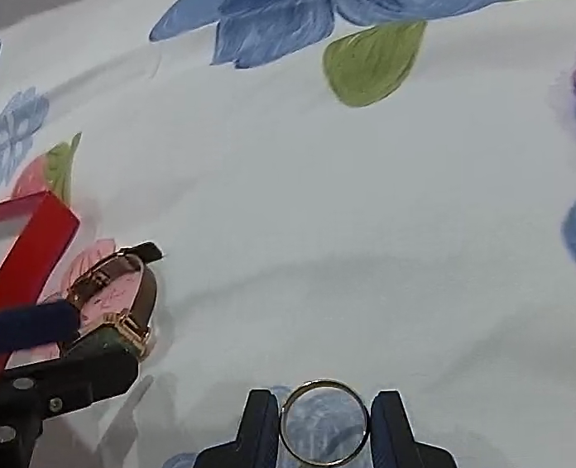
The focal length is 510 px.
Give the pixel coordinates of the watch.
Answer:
(123, 302)

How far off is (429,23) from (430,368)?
18.0 cm

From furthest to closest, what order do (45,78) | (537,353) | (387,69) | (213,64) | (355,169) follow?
(45,78) → (213,64) → (387,69) → (355,169) → (537,353)

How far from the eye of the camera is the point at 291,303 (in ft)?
0.581

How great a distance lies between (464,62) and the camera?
21.8cm

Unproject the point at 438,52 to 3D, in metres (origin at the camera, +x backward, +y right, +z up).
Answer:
(-0.227, 0.071, 0.088)

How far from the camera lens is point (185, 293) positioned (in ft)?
0.665

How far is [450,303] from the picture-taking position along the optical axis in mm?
150

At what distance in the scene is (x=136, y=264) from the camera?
22.6 centimetres

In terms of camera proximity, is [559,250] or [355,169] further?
[355,169]

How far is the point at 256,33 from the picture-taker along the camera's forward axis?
30.9 cm

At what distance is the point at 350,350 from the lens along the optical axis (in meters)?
0.156

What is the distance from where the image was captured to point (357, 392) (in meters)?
0.146

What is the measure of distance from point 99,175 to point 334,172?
0.158 metres

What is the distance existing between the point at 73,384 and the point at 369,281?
106 millimetres

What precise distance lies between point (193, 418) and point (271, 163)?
4.58 inches

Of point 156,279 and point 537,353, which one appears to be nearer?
point 537,353

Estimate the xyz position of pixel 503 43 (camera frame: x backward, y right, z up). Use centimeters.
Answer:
(-21.8, 10.2, 9.4)
